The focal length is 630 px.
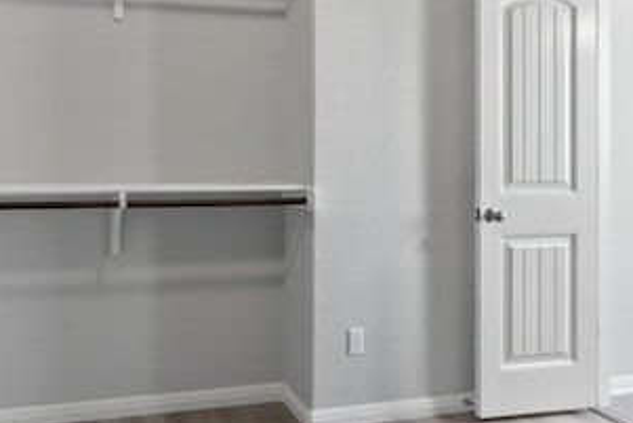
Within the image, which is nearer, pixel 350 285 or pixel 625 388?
pixel 350 285

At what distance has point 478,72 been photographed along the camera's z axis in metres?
2.92

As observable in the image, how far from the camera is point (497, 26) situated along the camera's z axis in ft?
9.60

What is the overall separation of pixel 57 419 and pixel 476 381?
187 centimetres

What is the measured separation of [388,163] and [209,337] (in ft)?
3.76

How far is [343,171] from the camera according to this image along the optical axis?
281 centimetres

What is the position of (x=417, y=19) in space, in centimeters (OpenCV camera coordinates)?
(43, -87, 292)

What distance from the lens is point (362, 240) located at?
113 inches

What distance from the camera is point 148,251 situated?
2.76 m

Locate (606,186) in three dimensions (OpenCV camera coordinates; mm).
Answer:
(1324, -131, 3261)

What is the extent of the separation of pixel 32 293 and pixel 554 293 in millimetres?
2353

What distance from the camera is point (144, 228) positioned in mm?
2740

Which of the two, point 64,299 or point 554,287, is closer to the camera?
point 64,299

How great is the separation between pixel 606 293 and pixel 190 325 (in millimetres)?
2014

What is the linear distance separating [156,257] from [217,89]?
0.82 metres

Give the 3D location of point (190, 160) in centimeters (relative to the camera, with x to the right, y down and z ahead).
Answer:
(-59, -23, 280)

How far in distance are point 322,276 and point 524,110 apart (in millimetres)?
1181

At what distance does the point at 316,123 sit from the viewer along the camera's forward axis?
8.96 feet

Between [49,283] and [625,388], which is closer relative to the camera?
[49,283]

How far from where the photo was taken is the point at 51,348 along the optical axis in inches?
103

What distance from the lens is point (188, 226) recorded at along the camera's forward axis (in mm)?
2820
